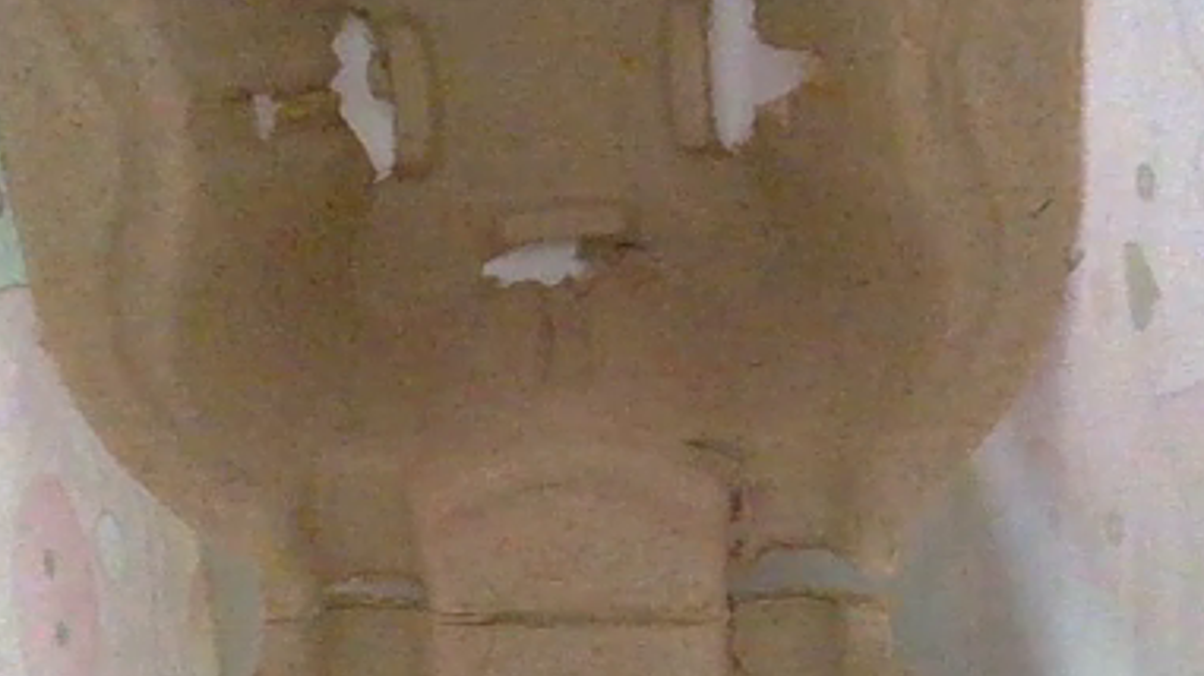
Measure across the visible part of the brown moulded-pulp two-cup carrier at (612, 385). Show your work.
True span ~ 9.2 cm
Endpoints: (71, 385), (1019, 385)
Span in the image = 1019 - 71 = 948 px
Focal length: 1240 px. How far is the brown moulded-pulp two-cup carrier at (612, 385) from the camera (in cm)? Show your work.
Distance = focal length * true span / span in the image = 1240 * 9.2 / 948 = 12.0 cm
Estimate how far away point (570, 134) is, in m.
0.147
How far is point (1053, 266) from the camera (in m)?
0.119
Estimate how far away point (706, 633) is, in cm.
12.0
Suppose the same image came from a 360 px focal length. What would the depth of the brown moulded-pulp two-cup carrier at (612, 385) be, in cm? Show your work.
Distance = focal length * true span / span in the image = 360 * 9.2 / 948 = 3.5 cm
